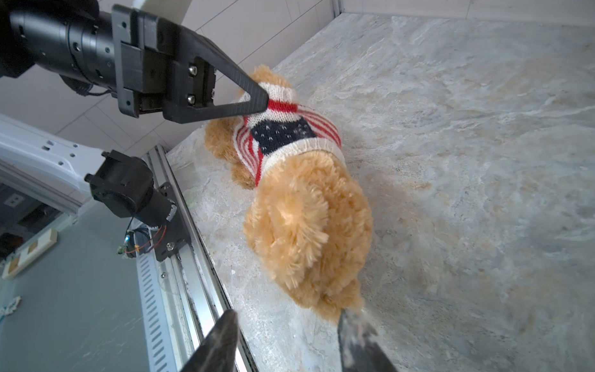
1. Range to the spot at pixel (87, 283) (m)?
0.420 m
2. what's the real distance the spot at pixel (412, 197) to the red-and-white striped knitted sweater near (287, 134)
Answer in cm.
22.7 cm
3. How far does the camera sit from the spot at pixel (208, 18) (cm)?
59.9 cm
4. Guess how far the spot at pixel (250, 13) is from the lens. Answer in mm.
652 mm
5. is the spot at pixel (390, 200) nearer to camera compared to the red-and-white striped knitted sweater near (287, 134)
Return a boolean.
False
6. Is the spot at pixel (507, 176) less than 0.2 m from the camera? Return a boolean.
False
